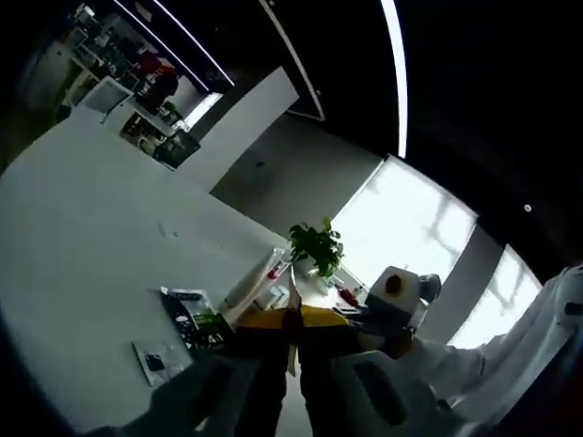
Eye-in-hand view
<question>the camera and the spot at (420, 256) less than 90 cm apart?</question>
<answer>No</answer>
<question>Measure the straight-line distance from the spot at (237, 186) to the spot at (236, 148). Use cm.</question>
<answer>Approx. 89.6 cm</answer>
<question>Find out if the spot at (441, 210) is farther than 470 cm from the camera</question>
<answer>No</answer>
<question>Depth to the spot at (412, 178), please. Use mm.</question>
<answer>Approx. 2545 mm</answer>
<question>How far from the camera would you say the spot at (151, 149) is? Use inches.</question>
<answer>Approx. 67.1 in</answer>
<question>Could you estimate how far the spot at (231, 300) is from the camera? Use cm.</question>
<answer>Approx. 35.7 cm</answer>
